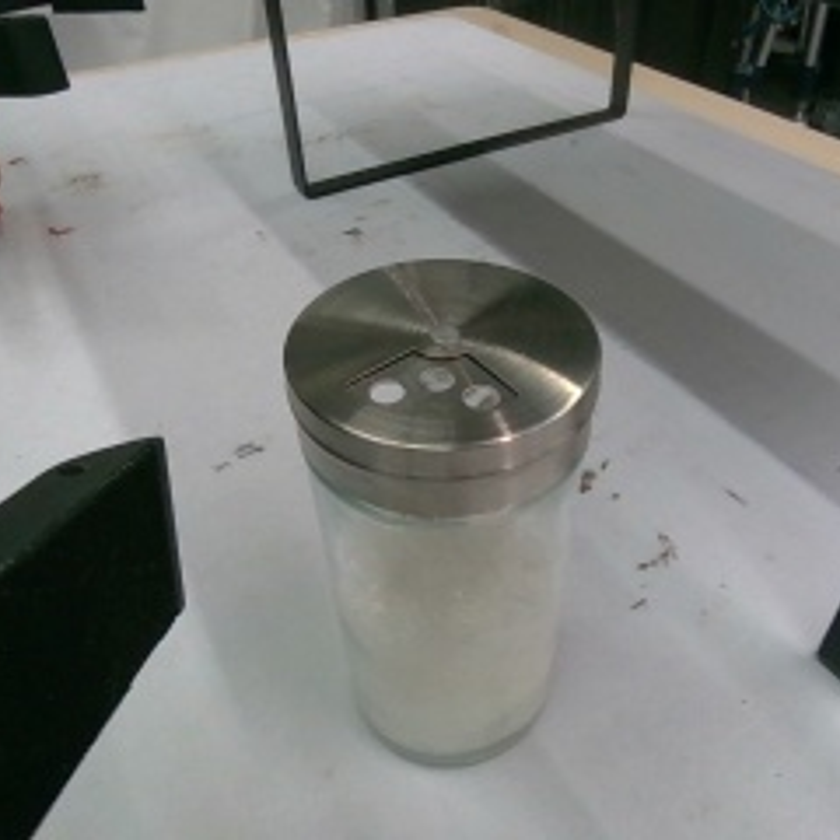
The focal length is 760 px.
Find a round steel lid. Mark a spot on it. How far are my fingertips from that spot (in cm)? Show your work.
Where the fingertips would meet: at (535, 463), depth: about 11.2 cm
Round steel lid: at (442, 348), depth: about 11.7 cm
Forward = object depth - fingertip depth = 11.7 - 11.2 = 0.5 cm
Right of the fingertips: about -1.4 cm
Down from the fingertips: about -1.7 cm
Straight-line distance = sqrt(forward^2 + right^2 + down^2) = sqrt(0.5^2 + (-1.4)^2 + (-1.7)^2) = 2.3 cm
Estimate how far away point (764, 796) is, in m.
0.164
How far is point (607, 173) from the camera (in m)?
0.404
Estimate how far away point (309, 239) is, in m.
0.348
